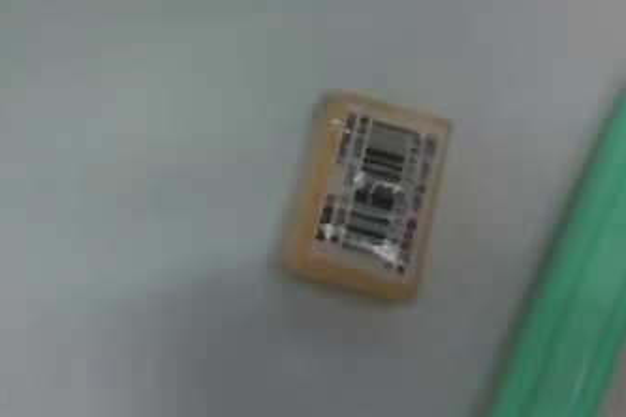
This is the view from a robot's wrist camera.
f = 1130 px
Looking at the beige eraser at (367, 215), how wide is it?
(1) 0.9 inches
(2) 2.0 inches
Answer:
(1)
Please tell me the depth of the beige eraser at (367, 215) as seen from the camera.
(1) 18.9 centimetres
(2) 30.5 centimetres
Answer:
(1)
